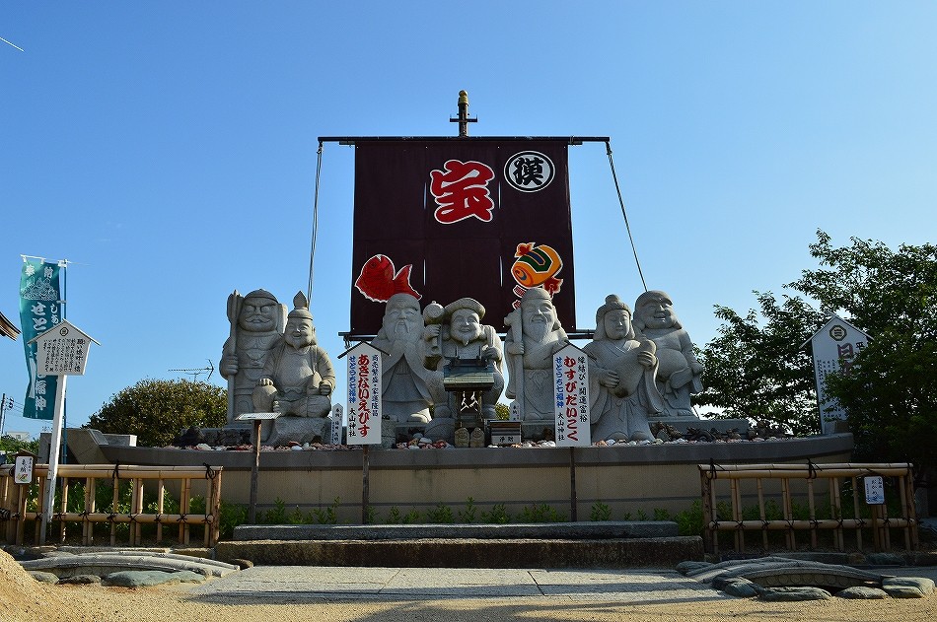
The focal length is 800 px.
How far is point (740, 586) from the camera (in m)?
5.992
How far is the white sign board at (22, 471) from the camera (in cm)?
792.2
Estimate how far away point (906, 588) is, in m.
6.012
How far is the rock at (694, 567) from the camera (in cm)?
713.7
